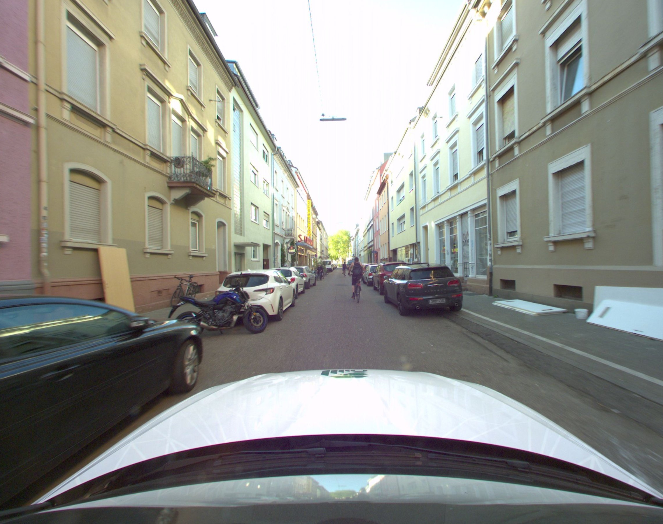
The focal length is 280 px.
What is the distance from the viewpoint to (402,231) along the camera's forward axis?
25.1 meters

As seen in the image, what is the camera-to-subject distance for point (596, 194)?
20.1ft

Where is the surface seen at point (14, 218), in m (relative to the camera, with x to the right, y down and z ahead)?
(-5.98, -0.81, 5.53)

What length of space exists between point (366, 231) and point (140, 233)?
174 ft

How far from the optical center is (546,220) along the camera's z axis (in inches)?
303

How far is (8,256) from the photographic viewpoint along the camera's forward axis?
5.45 meters

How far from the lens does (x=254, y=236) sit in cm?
2050

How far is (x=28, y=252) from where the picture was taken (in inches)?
228

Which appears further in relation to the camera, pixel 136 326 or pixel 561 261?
pixel 561 261

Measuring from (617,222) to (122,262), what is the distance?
1188 cm

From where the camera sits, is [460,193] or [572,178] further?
[460,193]

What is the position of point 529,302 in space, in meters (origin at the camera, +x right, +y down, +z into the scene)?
(5.79, 1.17, 8.09)

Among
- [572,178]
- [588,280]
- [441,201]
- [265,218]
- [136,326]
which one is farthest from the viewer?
[265,218]

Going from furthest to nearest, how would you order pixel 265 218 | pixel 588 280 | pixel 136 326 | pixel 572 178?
1. pixel 265 218
2. pixel 572 178
3. pixel 588 280
4. pixel 136 326

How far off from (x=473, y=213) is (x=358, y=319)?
8.22 m

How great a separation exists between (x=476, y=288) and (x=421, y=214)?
905cm

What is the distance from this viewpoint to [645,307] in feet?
16.2

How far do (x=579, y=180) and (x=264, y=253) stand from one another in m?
22.6

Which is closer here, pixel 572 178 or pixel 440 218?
pixel 572 178

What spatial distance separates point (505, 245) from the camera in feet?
31.1

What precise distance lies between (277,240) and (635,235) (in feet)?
82.7

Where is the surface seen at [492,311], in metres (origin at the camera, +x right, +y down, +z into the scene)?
(4.44, 1.35, 7.66)

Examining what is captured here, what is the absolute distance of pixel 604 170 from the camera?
5932 millimetres
